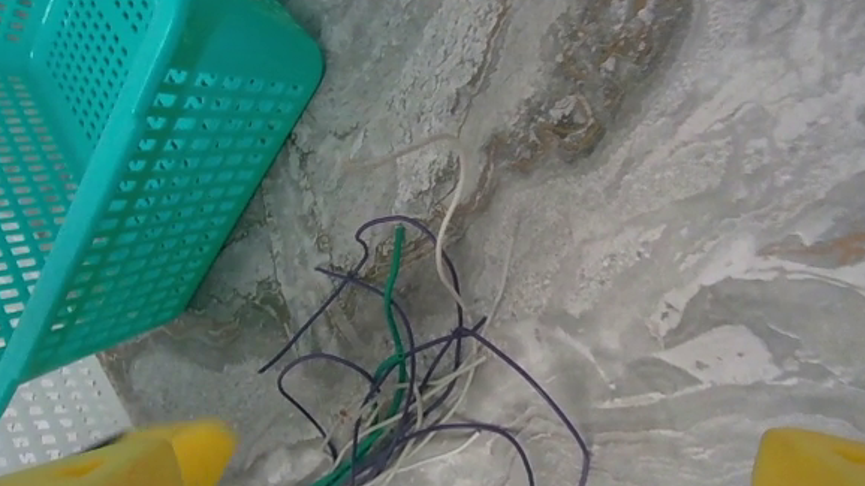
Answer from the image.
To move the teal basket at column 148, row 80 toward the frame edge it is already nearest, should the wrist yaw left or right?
right
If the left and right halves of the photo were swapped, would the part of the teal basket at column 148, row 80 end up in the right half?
yes
